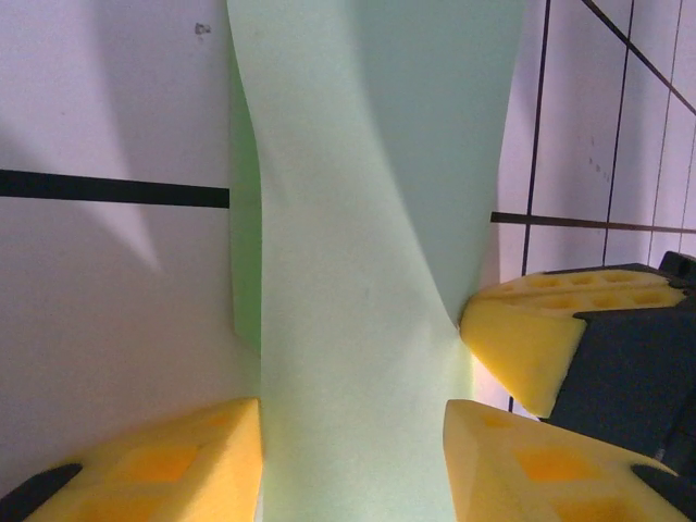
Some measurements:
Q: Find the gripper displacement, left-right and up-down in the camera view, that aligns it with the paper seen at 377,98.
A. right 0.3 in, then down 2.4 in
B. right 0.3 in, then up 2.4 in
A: B. right 0.3 in, then up 2.4 in
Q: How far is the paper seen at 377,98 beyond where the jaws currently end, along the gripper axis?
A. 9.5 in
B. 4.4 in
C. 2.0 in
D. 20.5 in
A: C. 2.0 in
